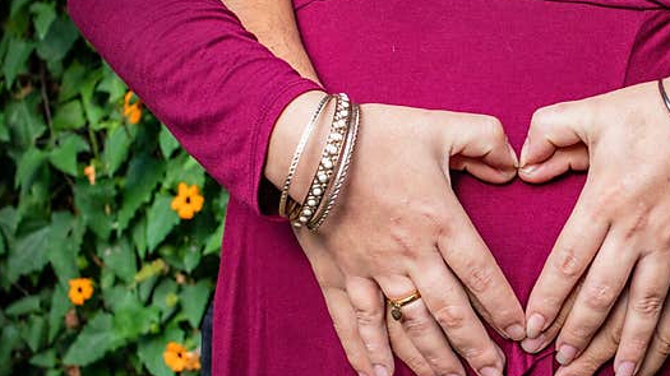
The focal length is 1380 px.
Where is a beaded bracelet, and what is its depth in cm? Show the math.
Location: (326, 162)
Edge pixels: (300, 227), (347, 94)
Size in pixels = √((347 − 300)² + (227 − 94)²) = 141 px
True size ≈ 7.3 cm
Depth = focal length × true size ÷ size in pixels = 1380 × 7.3 ÷ 141 = 71.4 cm
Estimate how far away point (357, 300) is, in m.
0.75
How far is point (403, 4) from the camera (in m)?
0.78
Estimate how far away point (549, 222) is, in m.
0.76
